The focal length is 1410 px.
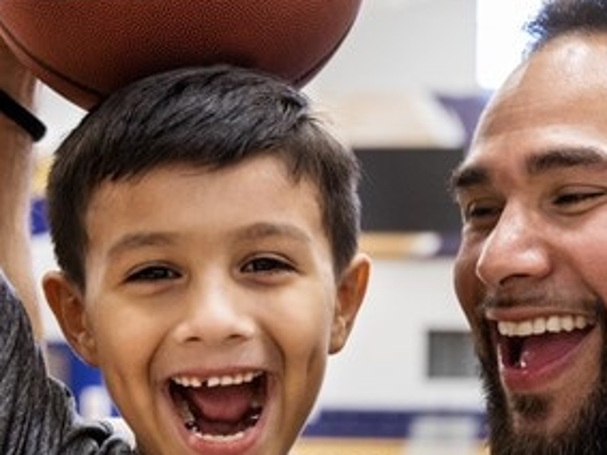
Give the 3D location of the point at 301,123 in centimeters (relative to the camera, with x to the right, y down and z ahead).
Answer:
(0, -9, 121)

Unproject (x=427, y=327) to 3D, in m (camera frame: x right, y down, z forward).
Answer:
(1.09, 0.87, 12.33)

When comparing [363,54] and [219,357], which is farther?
[363,54]

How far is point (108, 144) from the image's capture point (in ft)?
3.90

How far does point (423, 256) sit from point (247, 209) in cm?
1110

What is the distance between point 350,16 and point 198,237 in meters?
0.37

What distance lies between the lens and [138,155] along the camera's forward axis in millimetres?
1168

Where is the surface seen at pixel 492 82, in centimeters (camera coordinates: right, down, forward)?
(167, -128, 1243)

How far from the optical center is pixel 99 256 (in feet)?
3.88

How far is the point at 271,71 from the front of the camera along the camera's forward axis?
132 cm

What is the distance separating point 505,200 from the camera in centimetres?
135

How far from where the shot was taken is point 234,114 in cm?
118

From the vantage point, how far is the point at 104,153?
3.90ft

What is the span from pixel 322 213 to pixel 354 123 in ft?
35.1

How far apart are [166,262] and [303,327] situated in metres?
0.12

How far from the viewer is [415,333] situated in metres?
12.3

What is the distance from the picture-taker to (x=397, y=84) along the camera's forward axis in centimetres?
1248

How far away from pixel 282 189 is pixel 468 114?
36.0ft

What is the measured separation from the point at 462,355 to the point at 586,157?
11.0m

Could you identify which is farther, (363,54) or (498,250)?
(363,54)
